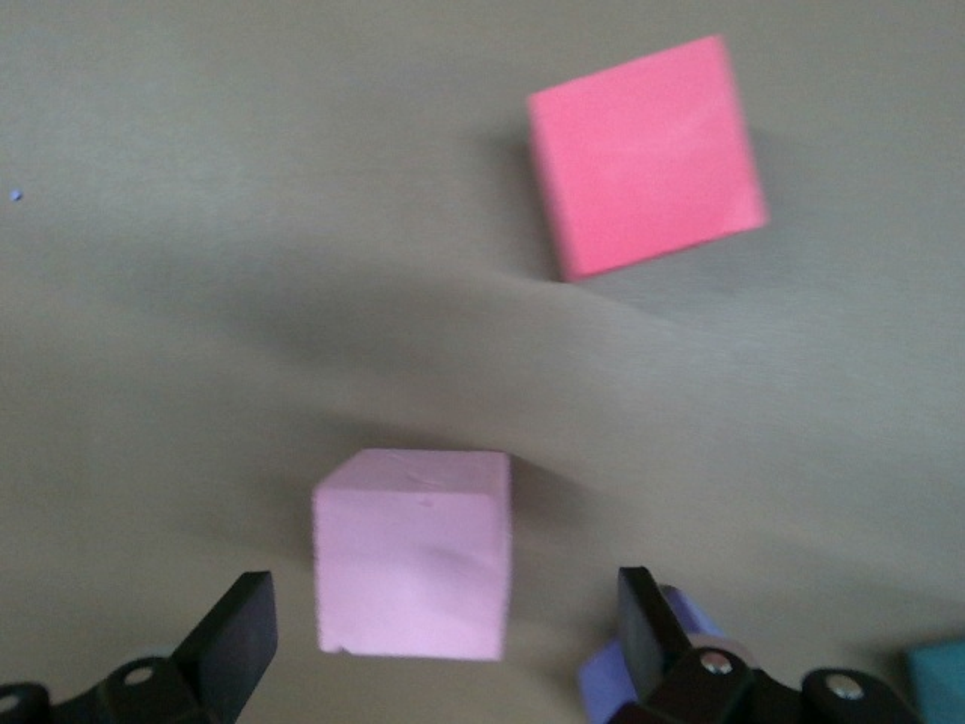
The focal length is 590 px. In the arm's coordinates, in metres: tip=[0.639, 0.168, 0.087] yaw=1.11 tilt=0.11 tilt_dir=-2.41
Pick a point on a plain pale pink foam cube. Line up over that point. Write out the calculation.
Plain pale pink foam cube: at (413, 531)
Where the gripper would land: (462, 536)
Offset right in the picture ≈ -0.017 m
Offset up in the picture ≈ 0.002 m
Picture right, in the arm's axes = (cos(yaw), sin(yaw)) = (cos(1.11), sin(1.11)) = (0.445, 0.896)
Picture up, in the arm's axes = (-sin(yaw), cos(yaw)) = (-0.896, 0.445)
Move = offset right · picture right + offset up · picture up = -0.017 · (0.445, 0.896) + 0.002 · (-0.896, 0.445) = (-0.009, -0.014) m
New position = tip + move = (0.639, 0.168) + (-0.009, -0.014) = (0.630, 0.154) m
Length of the move = √((-0.009)² + (-0.014)²) = 0.017 m
Lined up before the move (within 0.02 m)? 0.017 < 0.02, so yes
